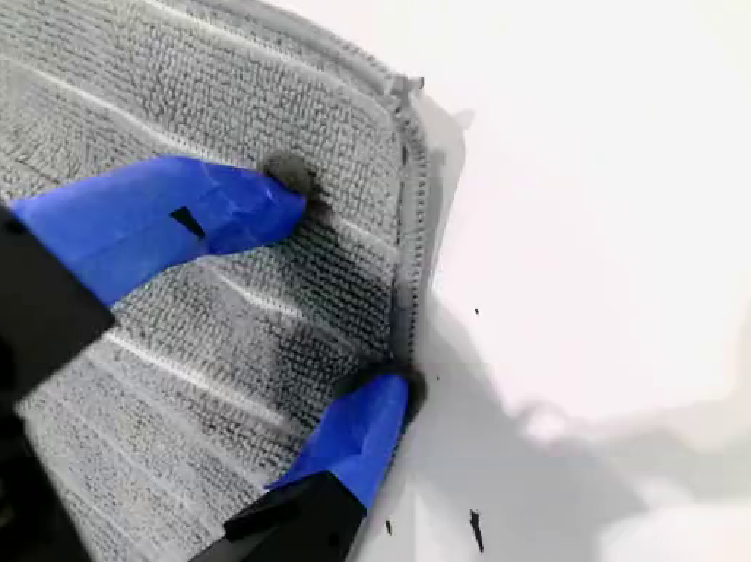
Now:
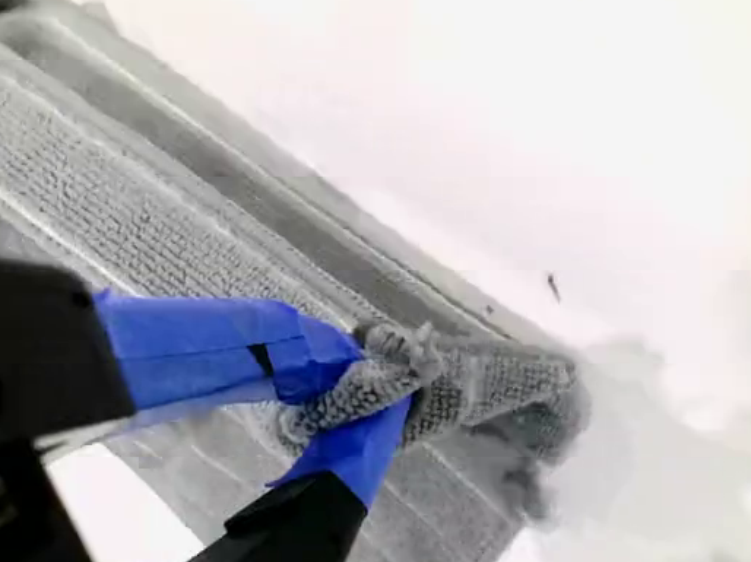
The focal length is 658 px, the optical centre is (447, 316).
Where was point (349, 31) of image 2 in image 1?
out of view
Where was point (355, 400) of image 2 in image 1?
moved
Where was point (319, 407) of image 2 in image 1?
moved
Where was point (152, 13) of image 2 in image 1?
out of view
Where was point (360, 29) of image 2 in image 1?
out of view
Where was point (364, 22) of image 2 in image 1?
out of view
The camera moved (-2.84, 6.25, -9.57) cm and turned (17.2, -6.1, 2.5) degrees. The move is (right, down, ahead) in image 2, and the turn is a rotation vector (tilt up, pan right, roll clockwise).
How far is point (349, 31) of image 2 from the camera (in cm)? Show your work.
Match in image 1: out of view, so can't triangulate
Estimated depth ≈ 18.8 cm
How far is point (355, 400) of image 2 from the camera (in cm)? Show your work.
Match in image 1: it moved, so can't triangulate
Estimated depth ≈ 11.9 cm
